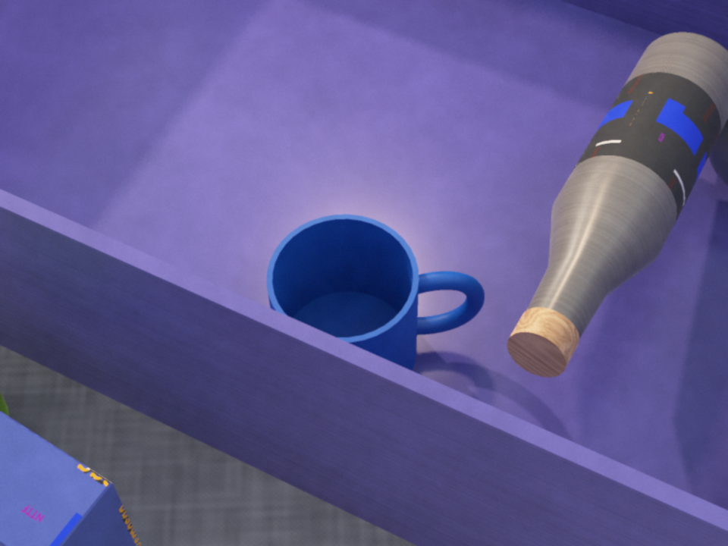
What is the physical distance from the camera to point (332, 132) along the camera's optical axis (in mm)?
792

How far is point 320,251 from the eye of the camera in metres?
0.683

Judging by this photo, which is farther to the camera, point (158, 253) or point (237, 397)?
point (158, 253)

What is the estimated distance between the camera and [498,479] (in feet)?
1.750

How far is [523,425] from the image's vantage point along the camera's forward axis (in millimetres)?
496

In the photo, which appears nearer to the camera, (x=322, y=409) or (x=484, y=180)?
(x=322, y=409)

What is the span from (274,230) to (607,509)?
1.032 feet

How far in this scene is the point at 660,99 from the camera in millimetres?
665

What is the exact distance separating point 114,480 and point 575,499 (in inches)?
10.68

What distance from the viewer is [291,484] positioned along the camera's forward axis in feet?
2.181

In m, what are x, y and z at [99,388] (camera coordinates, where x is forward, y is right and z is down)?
(0.692, -0.147, 0.064)

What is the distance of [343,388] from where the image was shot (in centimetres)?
53.6

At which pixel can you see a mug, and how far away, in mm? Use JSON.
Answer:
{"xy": [362, 286], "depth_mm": 716}

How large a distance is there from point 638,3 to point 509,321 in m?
0.250

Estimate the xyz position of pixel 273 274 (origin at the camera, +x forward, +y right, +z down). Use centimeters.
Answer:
(64.7, -4.7, 0.1)

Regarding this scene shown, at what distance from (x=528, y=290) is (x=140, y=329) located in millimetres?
242

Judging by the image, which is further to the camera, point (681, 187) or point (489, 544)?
point (681, 187)

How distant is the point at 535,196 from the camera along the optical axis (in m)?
0.762
